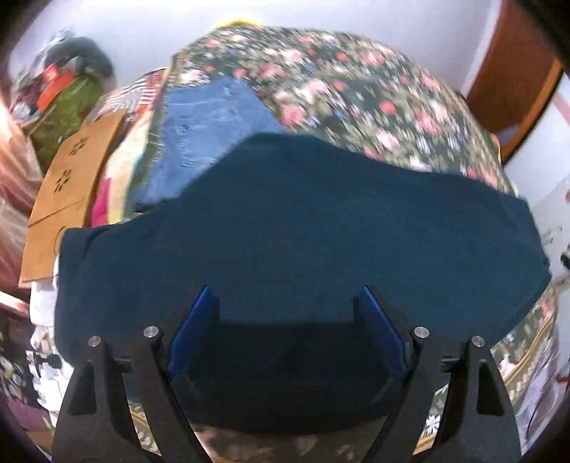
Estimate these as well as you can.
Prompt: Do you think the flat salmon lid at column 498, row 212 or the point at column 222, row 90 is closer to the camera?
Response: This photo doesn't show any flat salmon lid.

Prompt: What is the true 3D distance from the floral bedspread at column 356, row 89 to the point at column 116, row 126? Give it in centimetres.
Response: 60.4 centimeters.

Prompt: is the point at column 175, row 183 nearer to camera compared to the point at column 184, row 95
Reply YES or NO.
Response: YES.

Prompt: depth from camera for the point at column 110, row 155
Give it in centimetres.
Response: 40.9 centimeters.

